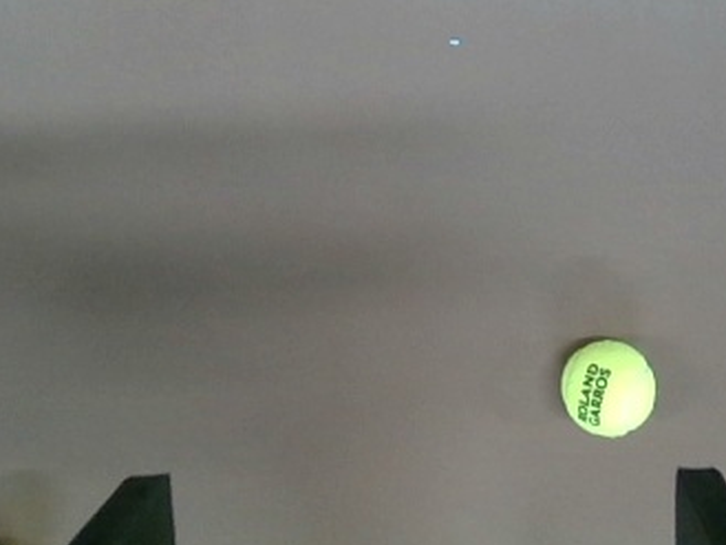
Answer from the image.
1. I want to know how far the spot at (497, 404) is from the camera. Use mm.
675 mm.
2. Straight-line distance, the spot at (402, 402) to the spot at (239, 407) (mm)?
127 mm.
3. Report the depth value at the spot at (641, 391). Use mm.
599 mm.
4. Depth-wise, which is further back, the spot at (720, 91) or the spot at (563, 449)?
The spot at (563, 449).
